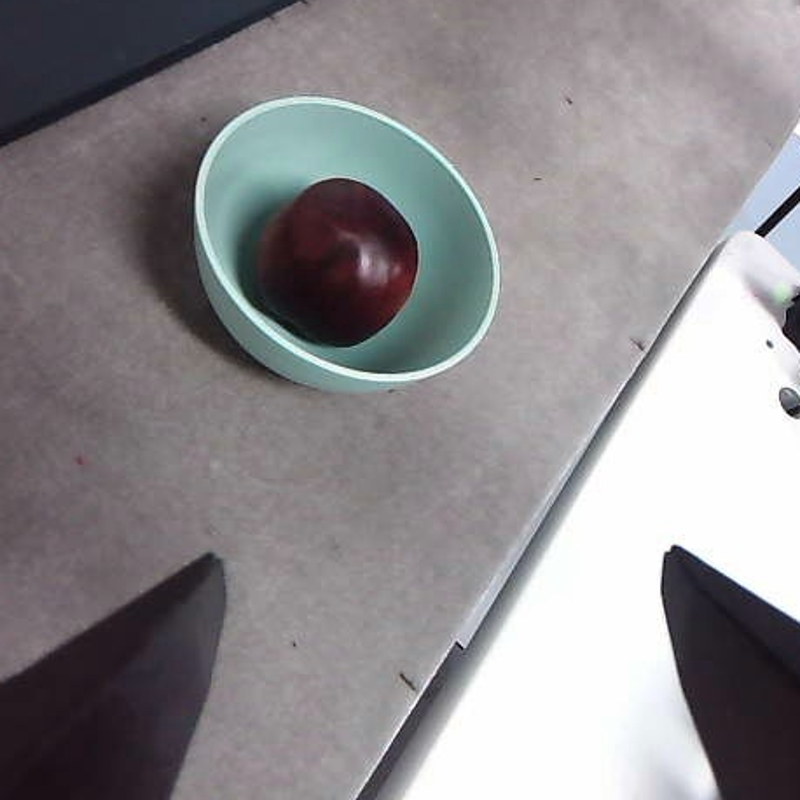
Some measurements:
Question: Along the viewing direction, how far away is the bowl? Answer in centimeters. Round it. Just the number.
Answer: 31

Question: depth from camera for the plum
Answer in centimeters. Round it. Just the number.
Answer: 29

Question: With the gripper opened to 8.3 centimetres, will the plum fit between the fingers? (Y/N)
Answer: Y

